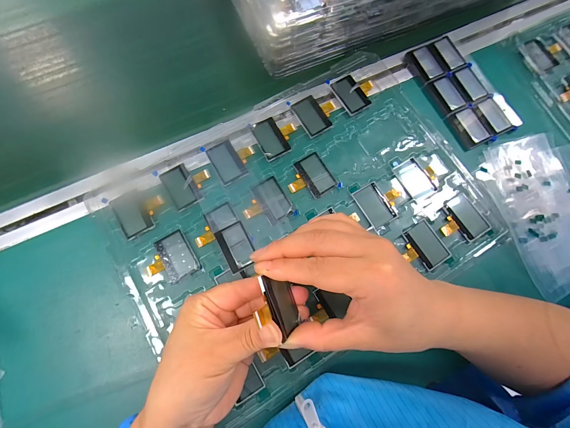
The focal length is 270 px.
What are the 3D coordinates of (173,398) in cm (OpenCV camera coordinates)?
(-7.1, 11.7, 17.1)

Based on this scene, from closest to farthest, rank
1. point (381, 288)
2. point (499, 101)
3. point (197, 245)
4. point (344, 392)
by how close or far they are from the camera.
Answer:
point (381, 288) → point (344, 392) → point (197, 245) → point (499, 101)

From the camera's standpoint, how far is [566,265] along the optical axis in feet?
0.933

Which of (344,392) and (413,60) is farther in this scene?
(413,60)

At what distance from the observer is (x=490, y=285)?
0.915 feet

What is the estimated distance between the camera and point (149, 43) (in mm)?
359

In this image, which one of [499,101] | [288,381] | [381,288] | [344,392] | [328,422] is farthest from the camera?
[499,101]

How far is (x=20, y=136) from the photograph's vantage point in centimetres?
32.1

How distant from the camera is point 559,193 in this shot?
29.9 cm

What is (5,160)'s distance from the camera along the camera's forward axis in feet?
1.003

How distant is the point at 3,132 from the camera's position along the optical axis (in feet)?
1.052

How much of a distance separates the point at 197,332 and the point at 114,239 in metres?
0.149

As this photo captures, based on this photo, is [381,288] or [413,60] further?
[413,60]

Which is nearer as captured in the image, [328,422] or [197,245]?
[328,422]

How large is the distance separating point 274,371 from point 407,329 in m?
0.141

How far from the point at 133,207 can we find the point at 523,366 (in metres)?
0.363

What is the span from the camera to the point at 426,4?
1.074ft

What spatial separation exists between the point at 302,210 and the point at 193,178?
0.399 ft

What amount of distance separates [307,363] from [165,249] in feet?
0.581

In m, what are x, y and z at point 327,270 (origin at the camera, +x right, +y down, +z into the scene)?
(0.026, 0.035, 0.167)

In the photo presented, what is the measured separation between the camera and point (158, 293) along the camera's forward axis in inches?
10.25

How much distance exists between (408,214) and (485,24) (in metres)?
0.300

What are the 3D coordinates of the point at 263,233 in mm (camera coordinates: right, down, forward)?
(-22, 20, 278)
